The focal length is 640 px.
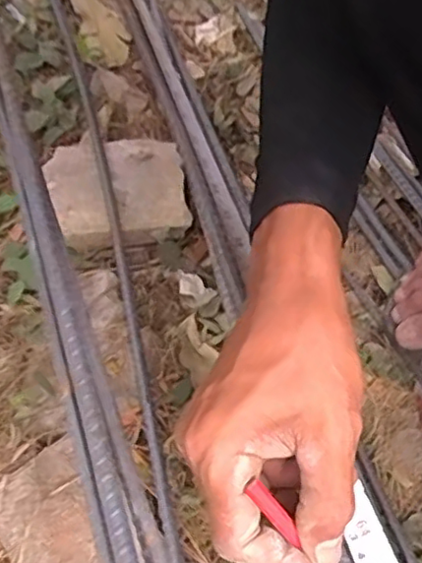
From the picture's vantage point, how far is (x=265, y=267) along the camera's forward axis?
0.300 meters

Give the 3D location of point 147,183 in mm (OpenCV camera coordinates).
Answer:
(-65, -101, 712)

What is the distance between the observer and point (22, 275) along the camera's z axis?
0.670 m

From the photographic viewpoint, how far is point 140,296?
64.8 centimetres

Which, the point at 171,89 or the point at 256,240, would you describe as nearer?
the point at 256,240

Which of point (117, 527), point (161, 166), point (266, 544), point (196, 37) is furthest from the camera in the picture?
point (196, 37)

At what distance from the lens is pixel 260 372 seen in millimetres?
266

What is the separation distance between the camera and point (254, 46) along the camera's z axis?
85.5 centimetres

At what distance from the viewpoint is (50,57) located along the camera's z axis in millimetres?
858

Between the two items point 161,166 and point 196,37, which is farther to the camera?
point 196,37

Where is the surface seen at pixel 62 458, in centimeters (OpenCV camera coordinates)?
(-12.1, 14.8, 53.4)

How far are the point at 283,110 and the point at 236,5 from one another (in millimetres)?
613

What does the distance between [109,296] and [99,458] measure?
305 mm

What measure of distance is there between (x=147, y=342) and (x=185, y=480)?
0.437 feet

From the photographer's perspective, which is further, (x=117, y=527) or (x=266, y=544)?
(x=117, y=527)

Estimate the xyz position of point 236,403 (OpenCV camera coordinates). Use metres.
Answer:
(0.011, 0.051, 0.263)

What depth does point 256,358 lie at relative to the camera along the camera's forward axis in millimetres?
270

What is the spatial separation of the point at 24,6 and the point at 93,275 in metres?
0.447

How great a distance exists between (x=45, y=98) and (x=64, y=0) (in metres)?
0.199

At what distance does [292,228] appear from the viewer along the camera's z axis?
298 millimetres

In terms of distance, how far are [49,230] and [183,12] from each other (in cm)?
58.7

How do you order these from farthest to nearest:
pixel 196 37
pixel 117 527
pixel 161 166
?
pixel 196 37 → pixel 161 166 → pixel 117 527

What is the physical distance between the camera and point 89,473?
0.344 meters
